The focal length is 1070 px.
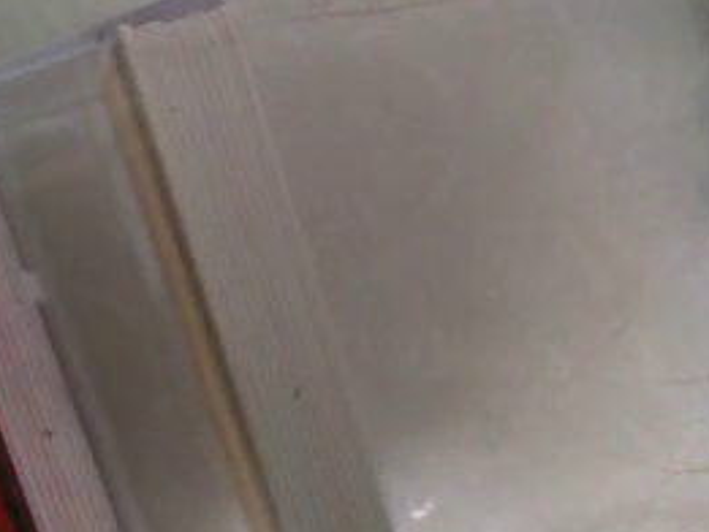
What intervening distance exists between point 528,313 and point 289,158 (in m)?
0.05

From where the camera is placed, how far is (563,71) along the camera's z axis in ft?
0.56

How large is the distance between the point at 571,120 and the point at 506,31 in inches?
0.70

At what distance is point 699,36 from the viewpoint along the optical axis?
168 millimetres

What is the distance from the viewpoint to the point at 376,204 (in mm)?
179

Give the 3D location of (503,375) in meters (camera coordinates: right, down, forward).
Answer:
(0.026, 0.019, 0.181)

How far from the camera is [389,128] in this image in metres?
0.18

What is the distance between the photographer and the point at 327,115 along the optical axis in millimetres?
177

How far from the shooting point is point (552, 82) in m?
0.17

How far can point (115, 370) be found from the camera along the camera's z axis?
0.18 metres

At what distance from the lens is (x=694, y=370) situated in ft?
0.58

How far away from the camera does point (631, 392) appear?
17.9 centimetres

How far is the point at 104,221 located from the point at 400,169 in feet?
0.17

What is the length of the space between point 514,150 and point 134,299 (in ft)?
0.23

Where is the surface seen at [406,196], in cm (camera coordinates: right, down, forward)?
(0.9, -1.1, 17.8)

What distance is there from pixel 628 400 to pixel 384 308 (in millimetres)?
44

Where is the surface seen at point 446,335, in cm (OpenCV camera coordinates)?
(1.6, 1.2, 18.1)
